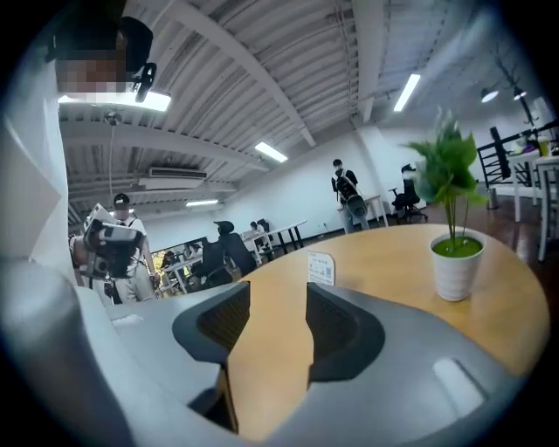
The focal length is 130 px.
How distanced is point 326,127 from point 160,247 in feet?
21.501

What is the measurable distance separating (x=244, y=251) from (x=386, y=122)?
4.765 m

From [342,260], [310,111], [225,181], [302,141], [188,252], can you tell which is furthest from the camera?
[225,181]

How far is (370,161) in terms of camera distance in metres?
3.030

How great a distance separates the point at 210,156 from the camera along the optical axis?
8.127 ft

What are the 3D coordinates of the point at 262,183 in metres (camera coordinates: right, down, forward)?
(-0.580, -1.326, 4.616)

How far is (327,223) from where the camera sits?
387.4 centimetres

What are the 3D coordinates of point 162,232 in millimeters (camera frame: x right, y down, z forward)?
(-4108, 426, 3746)

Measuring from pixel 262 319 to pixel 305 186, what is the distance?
4.016 meters

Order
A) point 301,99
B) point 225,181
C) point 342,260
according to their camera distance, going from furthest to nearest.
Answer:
point 225,181
point 301,99
point 342,260

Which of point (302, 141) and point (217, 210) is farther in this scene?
point (217, 210)

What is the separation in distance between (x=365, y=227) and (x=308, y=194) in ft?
6.952

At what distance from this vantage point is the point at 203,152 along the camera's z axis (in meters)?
2.233

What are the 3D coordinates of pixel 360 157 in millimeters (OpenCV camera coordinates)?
(2280, -1762, 3132)

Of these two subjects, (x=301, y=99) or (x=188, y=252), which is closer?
(x=301, y=99)

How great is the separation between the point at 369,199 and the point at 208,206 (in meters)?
5.415

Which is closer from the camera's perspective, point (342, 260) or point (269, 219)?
point (342, 260)

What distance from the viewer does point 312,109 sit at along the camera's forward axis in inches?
93.65

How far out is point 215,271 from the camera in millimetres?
1470

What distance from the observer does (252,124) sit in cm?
236.3

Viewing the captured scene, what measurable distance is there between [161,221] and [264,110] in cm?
477.7

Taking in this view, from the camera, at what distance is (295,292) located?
1.273 feet

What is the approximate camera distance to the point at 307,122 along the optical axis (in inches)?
111.21
